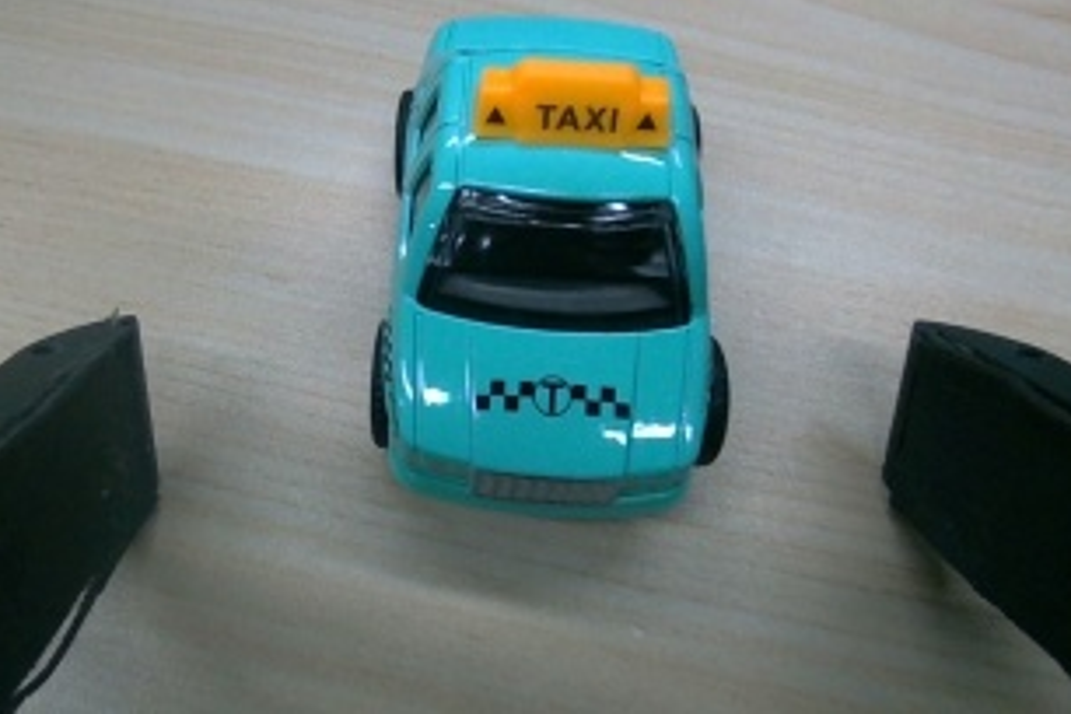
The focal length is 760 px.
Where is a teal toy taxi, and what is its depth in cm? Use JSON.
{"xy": [551, 383], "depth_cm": 7.9}
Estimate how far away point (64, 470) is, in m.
0.06
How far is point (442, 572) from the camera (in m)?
0.09
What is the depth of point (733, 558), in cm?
9.4
